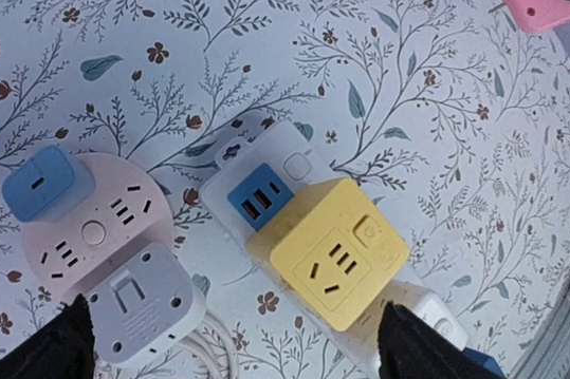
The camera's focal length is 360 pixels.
> Lateral shift needed to align the end effector with the white plug at (147, 306)? [cm]
left: 4.6
